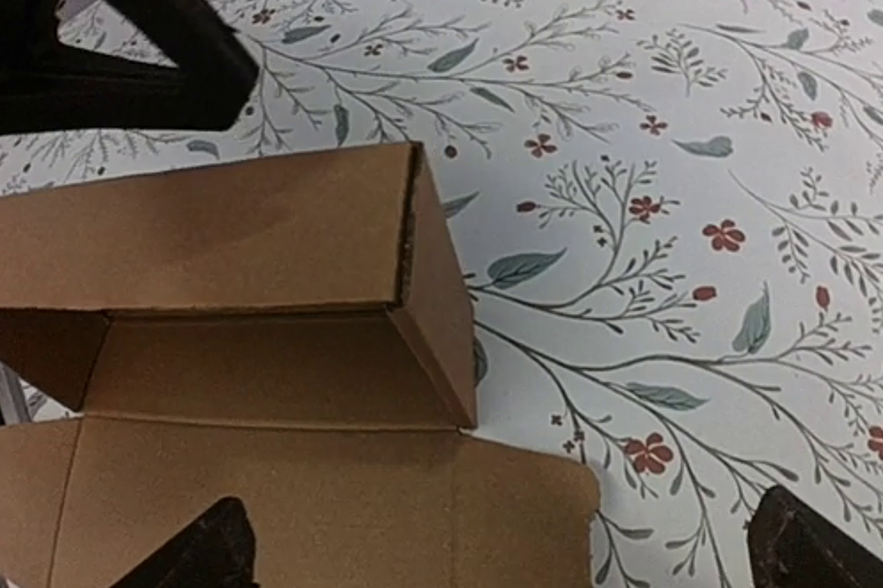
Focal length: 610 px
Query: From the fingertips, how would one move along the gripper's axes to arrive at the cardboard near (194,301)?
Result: Should be 0.076 metres to the left, 0.011 metres up and 0.054 metres forward.
